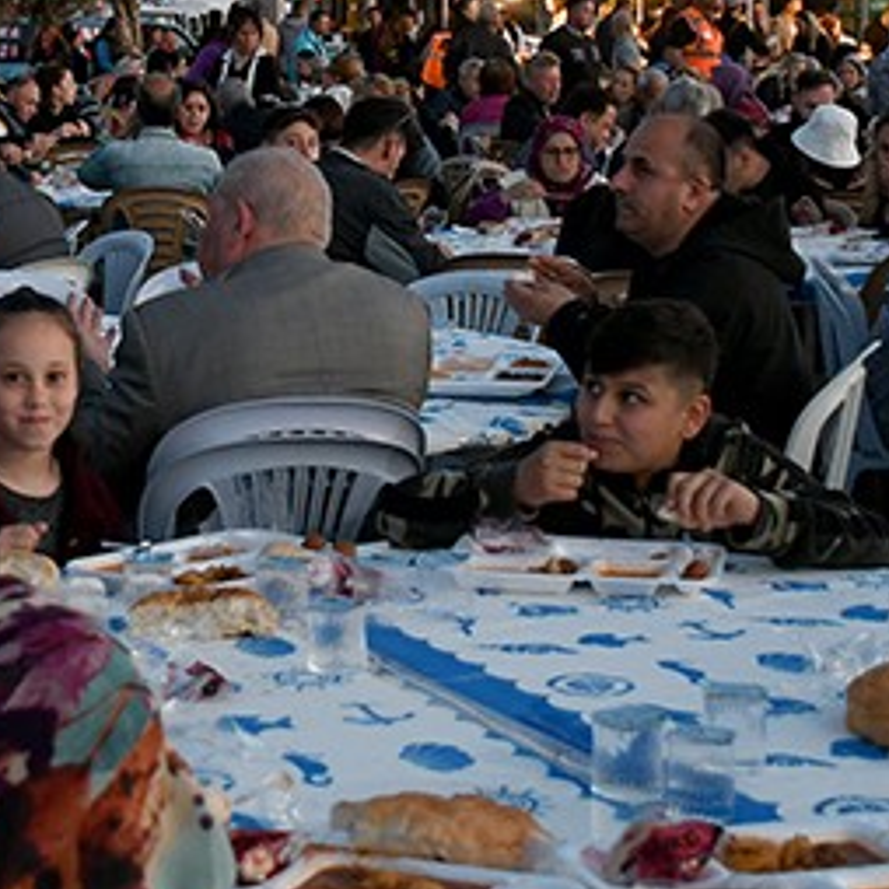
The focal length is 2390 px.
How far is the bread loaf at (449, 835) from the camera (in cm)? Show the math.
Endpoints: (332, 813), (544, 839)
Physical span: about 25.8 cm
Span in the image = sqrt((544 - 332)^2 + (839 - 813)^2) = 214 px
Depth = focal length * physical span / span in the image = 2390 * 25.8 / 214 = 288.1 cm
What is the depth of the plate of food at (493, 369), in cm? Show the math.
Endpoints: (431, 373), (560, 373)
Physical span: about 37.4 cm
Span in the image = 560 - 431 = 129 px
Depth = focal length * physical span / span in the image = 2390 * 37.4 / 129 = 692.9 cm
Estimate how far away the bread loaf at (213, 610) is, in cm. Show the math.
Endpoints: (127, 613), (278, 613)
Physical span: about 25.0 cm
Span in the image = 278 - 127 = 151 px
Depth = focal length * physical span / span in the image = 2390 * 25.0 / 151 = 395.7 cm
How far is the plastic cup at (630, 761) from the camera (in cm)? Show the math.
Endpoints: (630, 704), (630, 806)
Physical span: about 13.4 cm
Span in the image = 806 - 704 = 102 px
Depth = focal length * physical span / span in the image = 2390 * 13.4 / 102 = 314.0 cm
